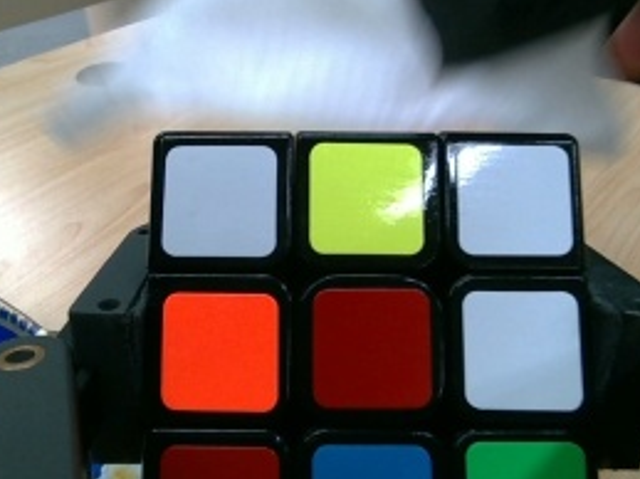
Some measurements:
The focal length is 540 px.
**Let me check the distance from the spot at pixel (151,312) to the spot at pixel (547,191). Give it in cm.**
5.8

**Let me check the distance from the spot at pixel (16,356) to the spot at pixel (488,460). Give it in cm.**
6.6

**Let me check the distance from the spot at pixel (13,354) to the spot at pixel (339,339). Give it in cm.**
4.5

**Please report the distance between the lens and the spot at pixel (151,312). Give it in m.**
0.074

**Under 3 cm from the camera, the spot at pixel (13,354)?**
no

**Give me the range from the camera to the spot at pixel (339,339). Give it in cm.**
7.4

